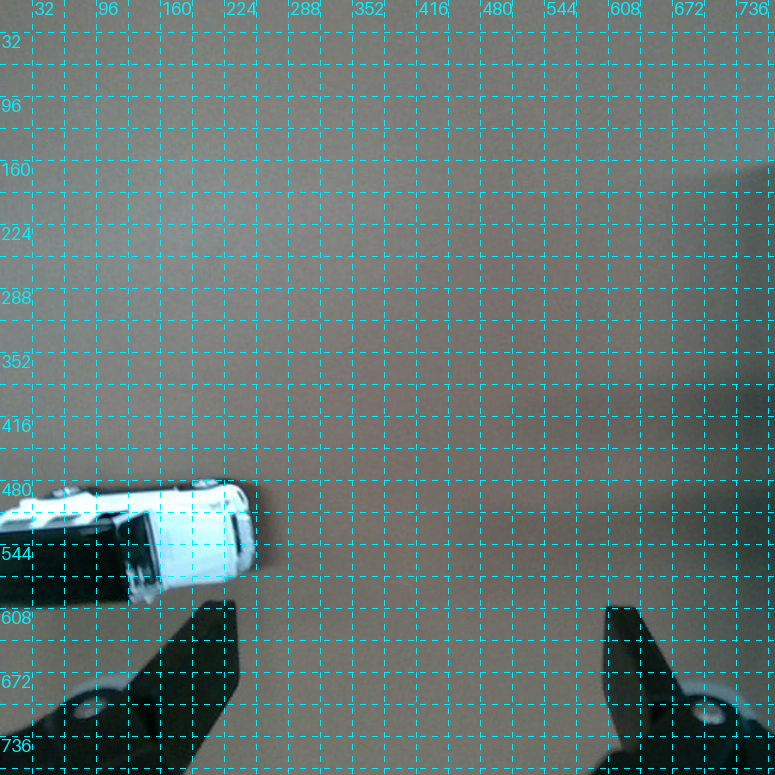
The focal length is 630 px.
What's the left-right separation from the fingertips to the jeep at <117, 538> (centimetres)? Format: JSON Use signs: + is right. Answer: {"right_cm": -15.7}
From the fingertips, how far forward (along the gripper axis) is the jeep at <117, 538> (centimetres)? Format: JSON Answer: {"value_cm": 13.5}
